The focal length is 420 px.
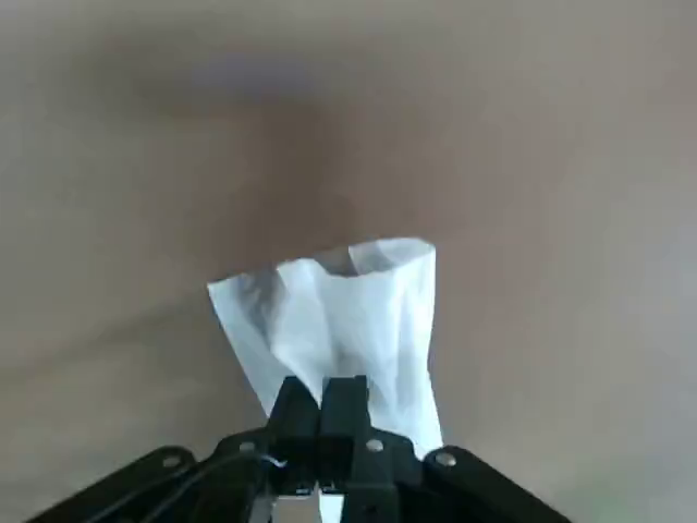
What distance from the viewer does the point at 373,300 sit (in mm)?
152

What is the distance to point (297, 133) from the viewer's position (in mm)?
129

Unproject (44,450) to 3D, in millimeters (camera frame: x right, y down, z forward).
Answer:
(-126, 76, 171)

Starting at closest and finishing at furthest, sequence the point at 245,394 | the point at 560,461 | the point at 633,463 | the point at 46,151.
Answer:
the point at 46,151, the point at 245,394, the point at 560,461, the point at 633,463

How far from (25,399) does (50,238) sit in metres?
0.071

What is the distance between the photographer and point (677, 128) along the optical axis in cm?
15.4

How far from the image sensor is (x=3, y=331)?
14.1 cm

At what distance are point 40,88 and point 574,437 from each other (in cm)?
29.2

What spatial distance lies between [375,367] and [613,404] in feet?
0.547

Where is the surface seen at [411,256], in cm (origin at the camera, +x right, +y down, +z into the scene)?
(2.2, -0.3, 15.4)

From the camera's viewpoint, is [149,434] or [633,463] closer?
[149,434]

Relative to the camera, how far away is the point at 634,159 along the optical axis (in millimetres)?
158

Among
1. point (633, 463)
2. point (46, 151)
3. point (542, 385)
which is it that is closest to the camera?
point (46, 151)

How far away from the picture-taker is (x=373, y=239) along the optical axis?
15.2cm

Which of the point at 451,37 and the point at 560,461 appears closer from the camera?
the point at 451,37

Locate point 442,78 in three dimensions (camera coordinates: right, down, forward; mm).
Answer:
(28, -57, 129)

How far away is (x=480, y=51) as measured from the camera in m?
0.127

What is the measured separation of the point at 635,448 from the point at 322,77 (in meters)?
0.293

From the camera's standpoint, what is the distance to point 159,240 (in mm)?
136

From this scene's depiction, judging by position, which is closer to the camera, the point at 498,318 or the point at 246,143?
the point at 246,143

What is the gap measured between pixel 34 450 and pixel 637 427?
315 mm

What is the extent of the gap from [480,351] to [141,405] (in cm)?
14.7

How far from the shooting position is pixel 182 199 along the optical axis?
0.431 feet
